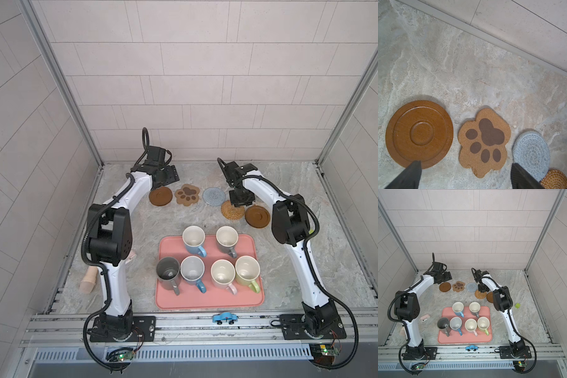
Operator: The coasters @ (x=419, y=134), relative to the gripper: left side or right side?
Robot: left
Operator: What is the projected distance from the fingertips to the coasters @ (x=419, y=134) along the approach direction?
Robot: 9.1 centimeters
